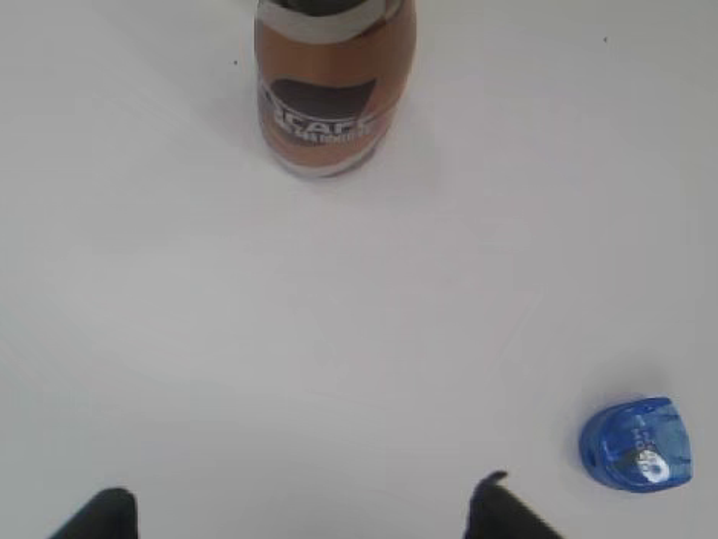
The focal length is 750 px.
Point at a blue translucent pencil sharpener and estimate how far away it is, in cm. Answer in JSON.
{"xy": [636, 443], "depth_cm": 30.5}
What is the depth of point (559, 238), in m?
0.33
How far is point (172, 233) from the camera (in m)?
0.33
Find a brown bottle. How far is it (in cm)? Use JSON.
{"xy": [334, 57], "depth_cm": 23.8}
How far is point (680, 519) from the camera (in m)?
0.32
